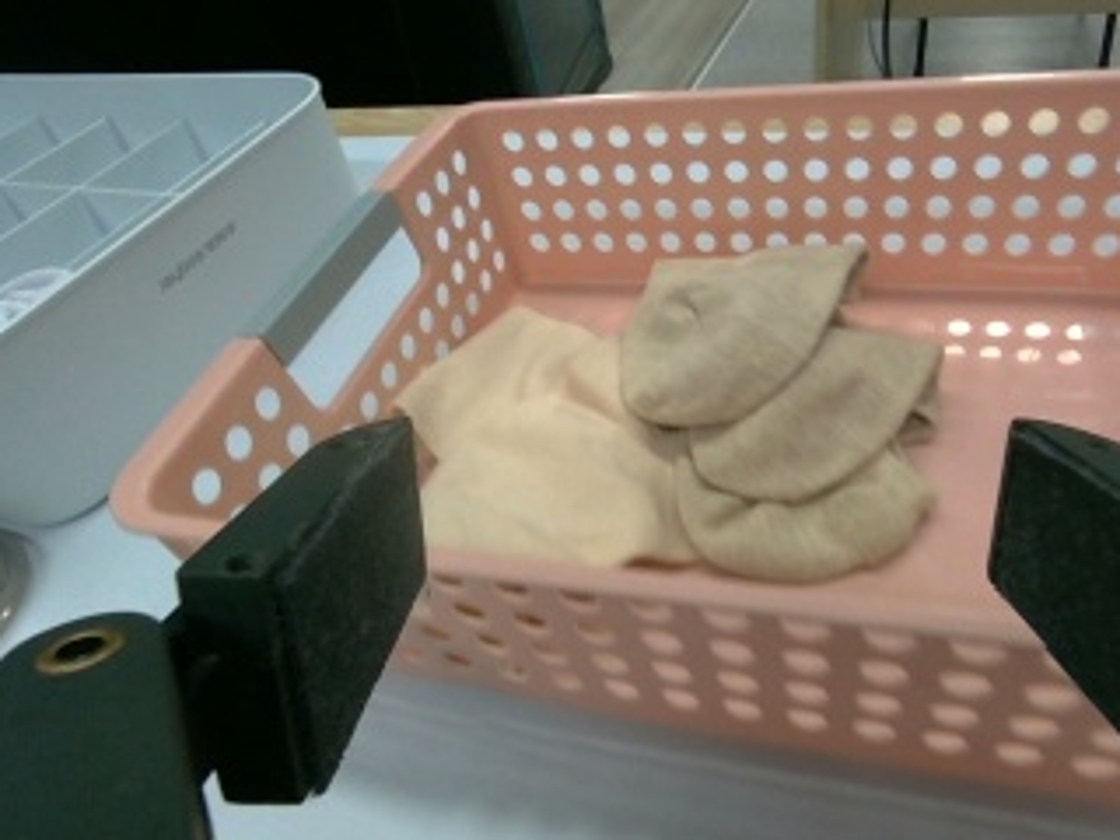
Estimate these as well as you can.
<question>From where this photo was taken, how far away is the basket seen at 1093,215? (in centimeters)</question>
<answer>26.9 centimeters.</answer>
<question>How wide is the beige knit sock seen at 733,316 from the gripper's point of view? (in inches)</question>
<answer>2.7 inches.</answer>
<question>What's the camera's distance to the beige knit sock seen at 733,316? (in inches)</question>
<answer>9.4 inches.</answer>
